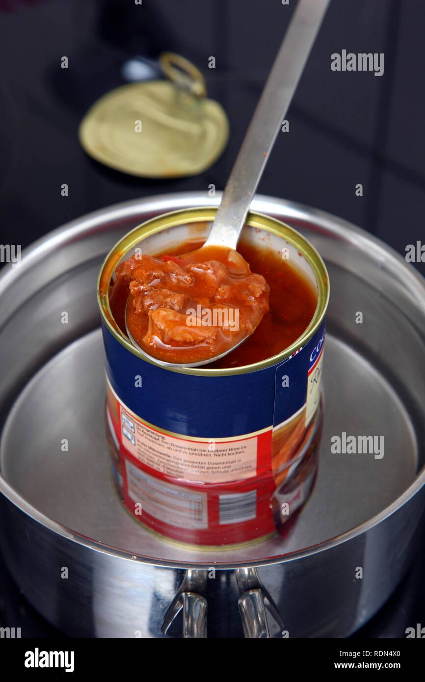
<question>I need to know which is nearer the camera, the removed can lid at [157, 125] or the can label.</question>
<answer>That would be the can label.</answer>
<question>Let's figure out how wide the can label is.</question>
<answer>Around 97 mm across.</answer>
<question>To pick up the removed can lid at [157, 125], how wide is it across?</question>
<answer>Something like 93 mm.</answer>
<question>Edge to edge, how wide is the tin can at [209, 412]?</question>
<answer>Close to 92 mm.</answer>
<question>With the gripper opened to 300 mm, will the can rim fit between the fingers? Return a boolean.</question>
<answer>True</answer>
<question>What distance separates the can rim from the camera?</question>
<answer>610 mm, roughly.</answer>
